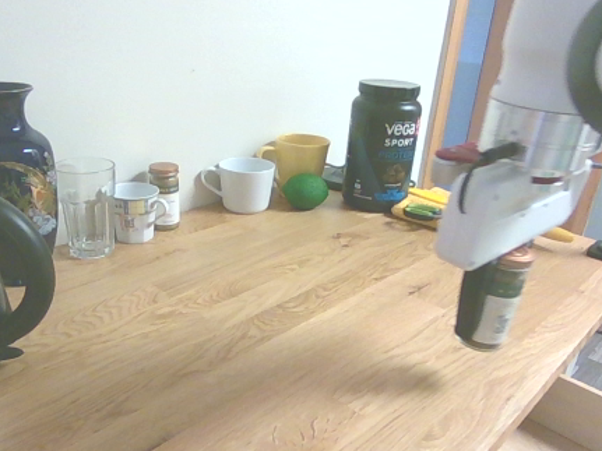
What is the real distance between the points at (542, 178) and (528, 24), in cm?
12.3
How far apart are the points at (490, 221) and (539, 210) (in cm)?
9.0
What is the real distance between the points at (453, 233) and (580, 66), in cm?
15.4
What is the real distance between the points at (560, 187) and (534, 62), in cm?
14.7
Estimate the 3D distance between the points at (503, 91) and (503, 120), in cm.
2.4
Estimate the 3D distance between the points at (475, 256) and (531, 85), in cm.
13.9
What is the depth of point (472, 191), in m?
0.428
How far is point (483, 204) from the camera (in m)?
0.423
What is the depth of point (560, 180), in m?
0.463
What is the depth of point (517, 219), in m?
0.471
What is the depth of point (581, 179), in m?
0.526
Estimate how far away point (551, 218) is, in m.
0.520
